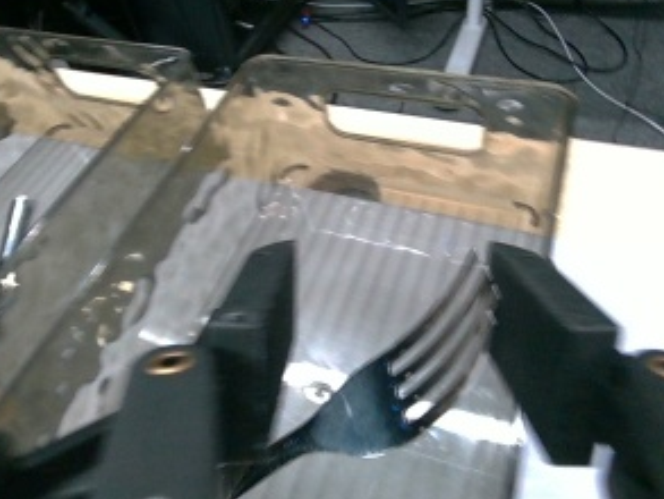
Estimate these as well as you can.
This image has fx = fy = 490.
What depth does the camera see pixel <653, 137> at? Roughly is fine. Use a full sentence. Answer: Pixel <653, 137> has a depth from the camera of 1160 mm.
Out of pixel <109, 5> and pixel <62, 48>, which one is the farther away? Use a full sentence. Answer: Checking pixel <109, 5> against pixel <62, 48>, the farther from the camera turns out to be pixel <109, 5>.
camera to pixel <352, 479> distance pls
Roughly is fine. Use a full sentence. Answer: The scene depth at pixel <352, 479> is 197 mm.
